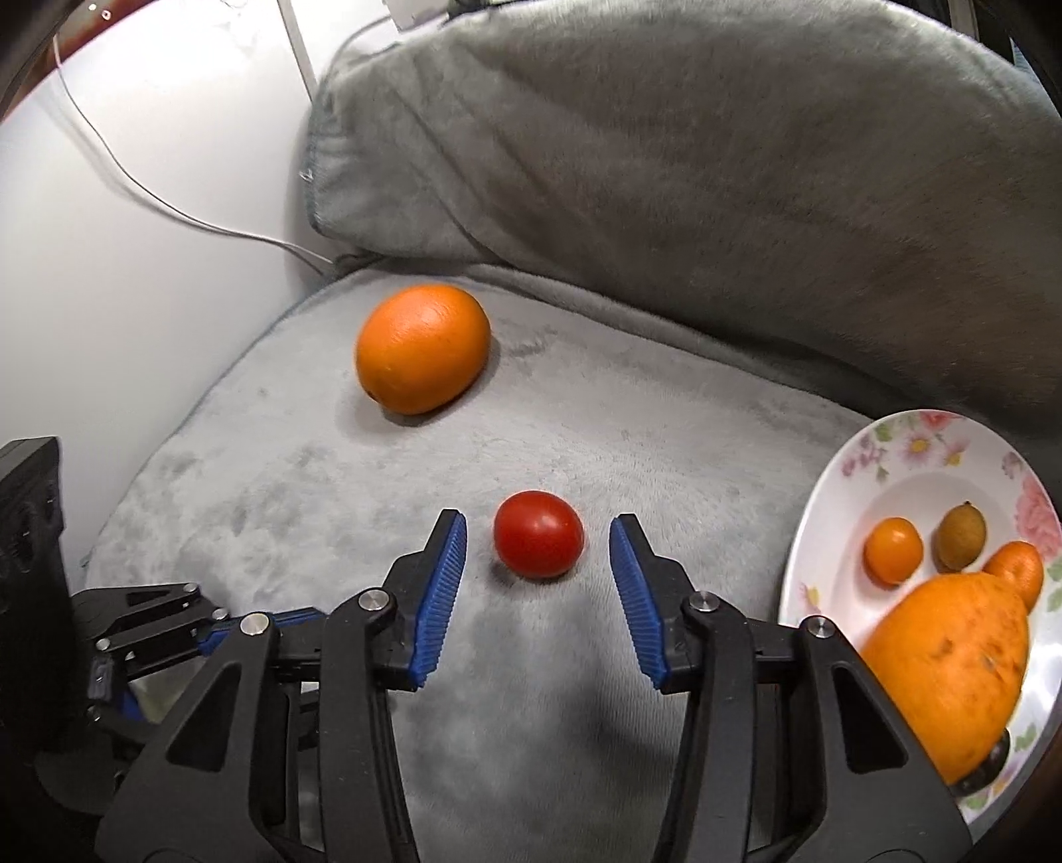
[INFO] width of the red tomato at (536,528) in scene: 0.031 meters
